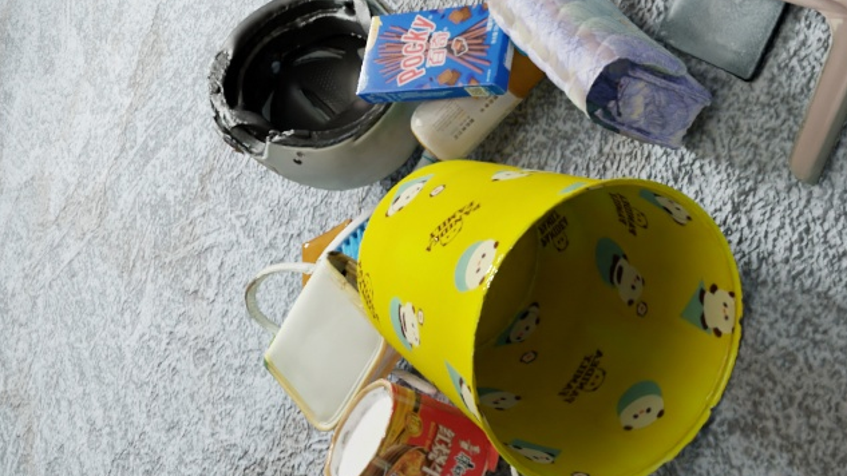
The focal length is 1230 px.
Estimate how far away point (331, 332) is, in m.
1.223
